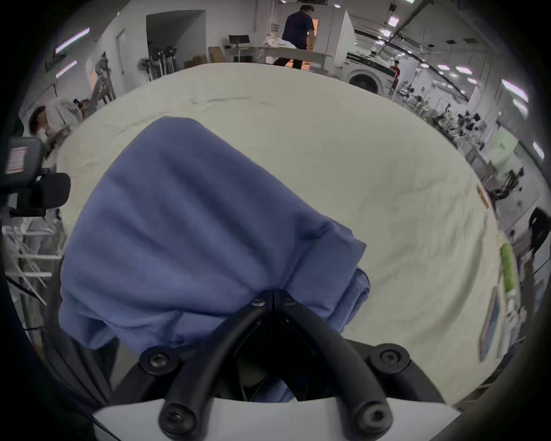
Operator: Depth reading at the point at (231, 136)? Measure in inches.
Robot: About 7.2 in
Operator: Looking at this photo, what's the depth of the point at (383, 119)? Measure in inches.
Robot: About 12.4 in
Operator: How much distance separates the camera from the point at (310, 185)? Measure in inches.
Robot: About 6.0 in
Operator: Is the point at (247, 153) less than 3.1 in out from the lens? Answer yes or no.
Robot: No
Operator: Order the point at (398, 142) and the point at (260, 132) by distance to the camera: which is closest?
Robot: The point at (260, 132)
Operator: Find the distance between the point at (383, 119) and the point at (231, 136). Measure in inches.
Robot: About 15.9 in
